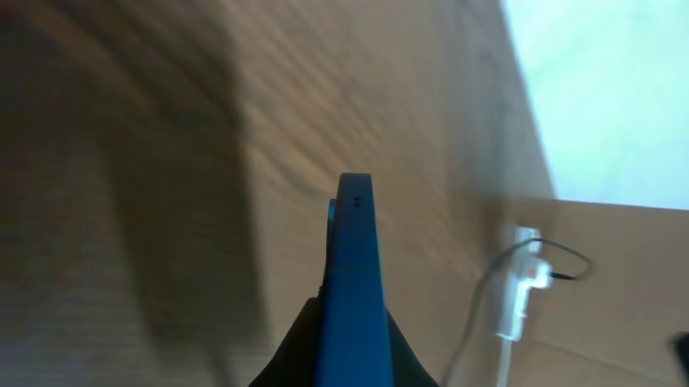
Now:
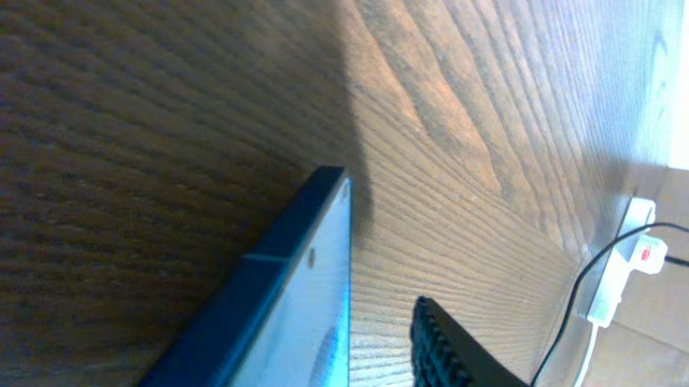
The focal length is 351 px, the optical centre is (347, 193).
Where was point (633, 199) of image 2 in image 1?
[519, 228]
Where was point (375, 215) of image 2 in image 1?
[258, 244]
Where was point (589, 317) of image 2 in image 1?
[497, 333]
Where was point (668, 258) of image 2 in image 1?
[554, 275]
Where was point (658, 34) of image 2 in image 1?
[502, 104]
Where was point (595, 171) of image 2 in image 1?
[467, 207]
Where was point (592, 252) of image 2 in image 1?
[485, 274]
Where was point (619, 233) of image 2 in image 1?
[513, 258]
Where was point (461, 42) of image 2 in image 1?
[312, 131]
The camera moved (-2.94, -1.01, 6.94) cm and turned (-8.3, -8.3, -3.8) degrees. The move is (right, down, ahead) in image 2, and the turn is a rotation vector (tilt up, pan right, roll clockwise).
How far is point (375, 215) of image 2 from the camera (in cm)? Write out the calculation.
Match in image 1: (258, 244)
Lens distortion: small
With the camera's turn undone = (258, 244) rotated by (8.3, 8.3, 3.8) degrees = (310, 188)
Disparity in x = 310 − 375 = -65 px
Pixels from centre = 310 − 347 = -37 px
Depth = (focal length × move right − pixels from centre × move ahead) ÷ disparity = (351 × (-2.94) − (-37) × 6.94) ÷ (-65) = (-1031.94 − (-256.78)) ÷ (-65) = -775.16 ÷ (-65) = 11.9 cm
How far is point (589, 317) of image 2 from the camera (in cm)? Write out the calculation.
Match in image 1: (497, 333)
Lens distortion: small
With the camera's turn undone = (497, 333) rotated by (8.3, 8.3, 3.8) degrees = (544, 296)
Disparity in x = 544 − 589 = -45 px
Pixels from centre = 544 − 347 = 197 px
Depth = (focal length × move right − pixels from centre × move ahead) ÷ disparity = (351 × (-2.94) − 197 × 6.94) ÷ (-45) = (-1031.94 − 1367.18) ÷ (-45) = -2399.12 ÷ (-45) = 53.3 cm
